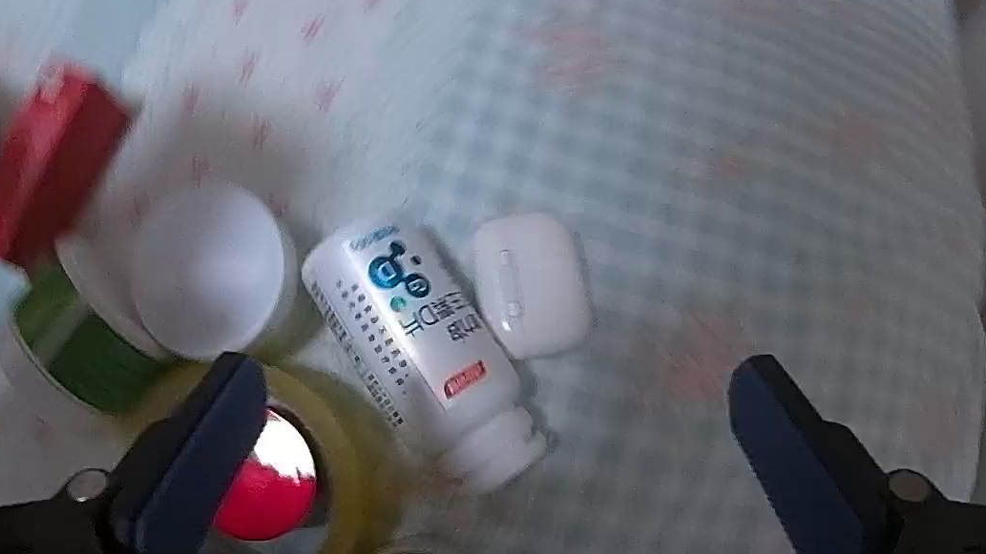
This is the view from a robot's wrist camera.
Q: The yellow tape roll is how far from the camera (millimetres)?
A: about 190 mm
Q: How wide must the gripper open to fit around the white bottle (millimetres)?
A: about 50 mm
